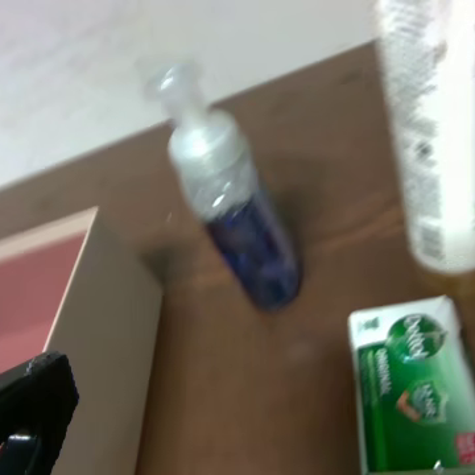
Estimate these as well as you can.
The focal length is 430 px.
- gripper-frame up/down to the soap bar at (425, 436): Down 8.4 centimeters
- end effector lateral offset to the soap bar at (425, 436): Right 6.5 centimeters
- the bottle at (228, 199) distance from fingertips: 15.6 centimeters
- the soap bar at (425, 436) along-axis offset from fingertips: 6.0 centimeters
